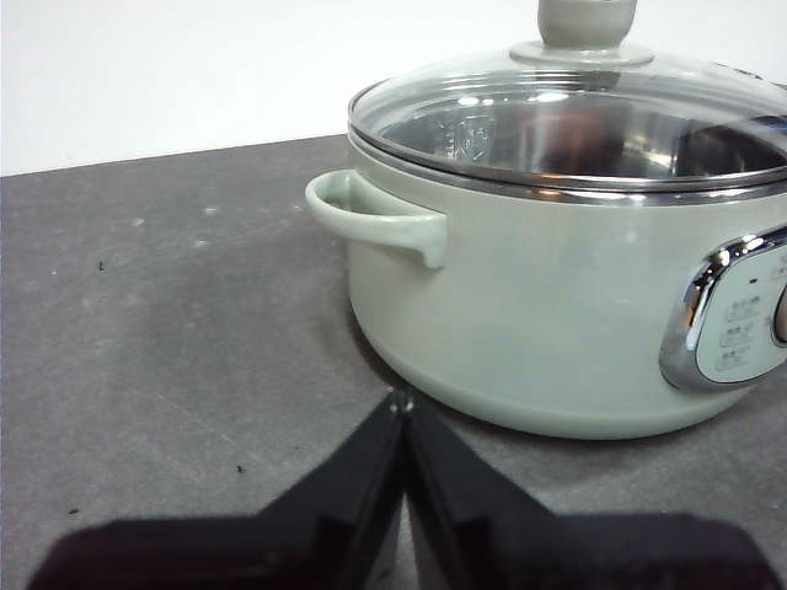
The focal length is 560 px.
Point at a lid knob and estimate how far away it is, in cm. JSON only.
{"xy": [569, 23], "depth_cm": 26.4}
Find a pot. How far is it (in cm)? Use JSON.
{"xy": [558, 209], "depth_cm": 20.0}
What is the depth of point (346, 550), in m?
0.07
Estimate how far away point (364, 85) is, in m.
0.73
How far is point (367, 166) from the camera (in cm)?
25.1
